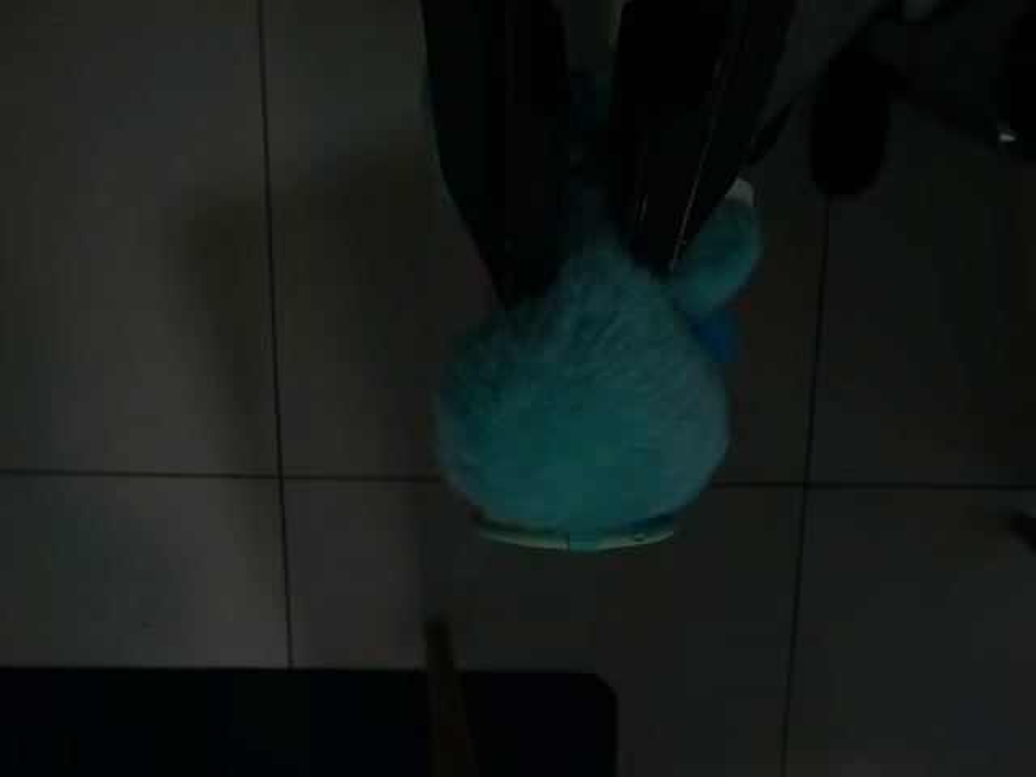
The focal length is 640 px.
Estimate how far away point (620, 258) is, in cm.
8.9
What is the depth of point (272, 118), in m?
0.702
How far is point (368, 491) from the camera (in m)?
0.784
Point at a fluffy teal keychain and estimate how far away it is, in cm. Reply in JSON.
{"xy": [580, 403], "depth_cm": 9.2}
